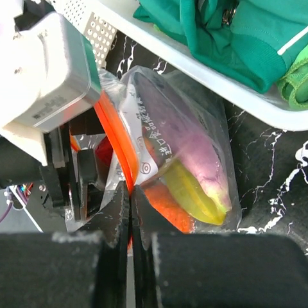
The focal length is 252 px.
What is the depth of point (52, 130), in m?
0.157
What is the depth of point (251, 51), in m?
0.241
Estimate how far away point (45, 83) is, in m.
0.106
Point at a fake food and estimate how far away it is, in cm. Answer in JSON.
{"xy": [189, 186], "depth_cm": 20.0}
